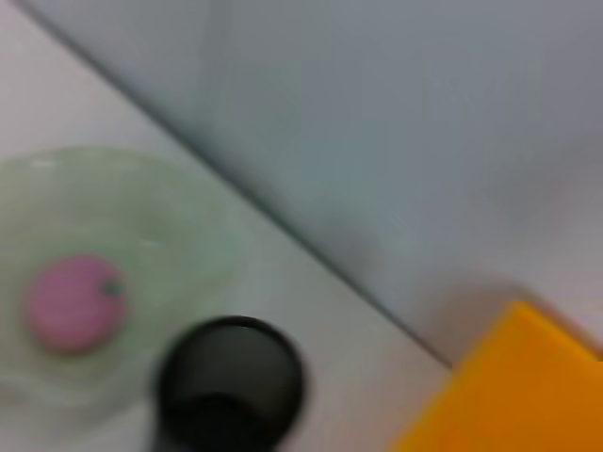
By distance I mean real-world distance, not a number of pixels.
[INFO] the spot at pixel (539,263) to the spot at pixel (511,198) straight line: 0.047 m
[INFO] direct distance the spot at pixel (264,155)–the spot at pixel (478,82): 0.218 m
[INFO] farther from camera (the spot at pixel (423,167) vs the spot at pixel (264,155)): the spot at pixel (264,155)
[INFO] the spot at pixel (539,263) depth estimate: 0.372 m
[INFO] the spot at pixel (478,82) depth value: 0.350 m
[INFO] depth of the spot at pixel (199,95): 0.540 m
[INFO] estimated depth of the spot at pixel (222,352): 0.350 m
